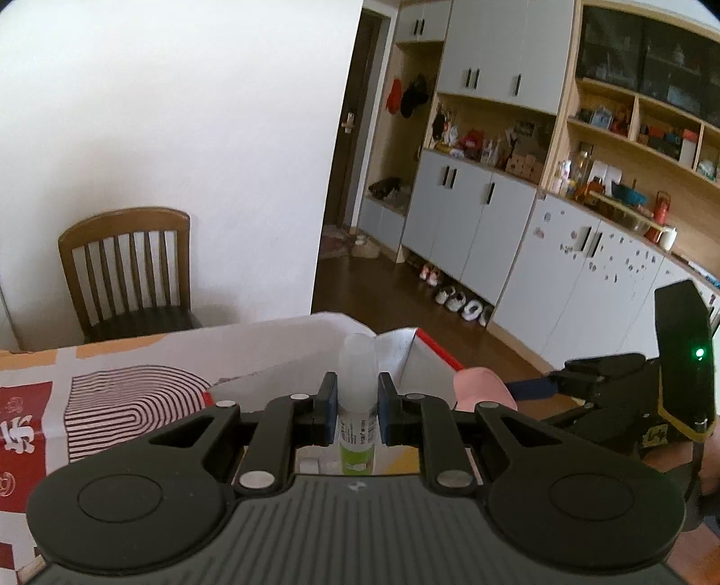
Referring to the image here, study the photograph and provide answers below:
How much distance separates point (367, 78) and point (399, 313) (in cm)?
210.8

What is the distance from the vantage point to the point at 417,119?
2.63 metres

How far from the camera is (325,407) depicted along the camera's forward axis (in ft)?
0.34

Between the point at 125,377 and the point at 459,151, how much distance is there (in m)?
2.52

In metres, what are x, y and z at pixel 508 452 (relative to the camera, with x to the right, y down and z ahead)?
(0.035, 0.035, 0.067)

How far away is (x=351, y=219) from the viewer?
3.13m

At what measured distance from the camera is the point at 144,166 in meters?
0.83

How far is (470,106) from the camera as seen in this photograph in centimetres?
214.0

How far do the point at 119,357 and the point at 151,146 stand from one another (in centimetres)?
73.2

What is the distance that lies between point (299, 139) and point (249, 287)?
0.59 meters

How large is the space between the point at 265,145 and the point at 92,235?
642mm

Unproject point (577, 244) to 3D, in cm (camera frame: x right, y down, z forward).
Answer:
(118.5, -29.7, 151.1)

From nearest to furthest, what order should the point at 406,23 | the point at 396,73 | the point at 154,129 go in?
the point at 154,129, the point at 406,23, the point at 396,73

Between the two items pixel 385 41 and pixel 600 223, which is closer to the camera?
pixel 600 223

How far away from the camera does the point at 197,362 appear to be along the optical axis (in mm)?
453

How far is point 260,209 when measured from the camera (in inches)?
45.15

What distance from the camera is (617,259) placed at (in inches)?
52.23

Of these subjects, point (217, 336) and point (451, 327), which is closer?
point (217, 336)

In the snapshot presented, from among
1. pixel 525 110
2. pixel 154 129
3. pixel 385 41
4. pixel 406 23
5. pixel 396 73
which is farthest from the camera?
pixel 396 73

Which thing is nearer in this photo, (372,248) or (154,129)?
(154,129)

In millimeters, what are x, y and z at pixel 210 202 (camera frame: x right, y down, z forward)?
(-489, -326, 1027)

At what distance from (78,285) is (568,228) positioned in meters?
2.19

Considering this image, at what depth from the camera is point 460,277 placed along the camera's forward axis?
7.433ft
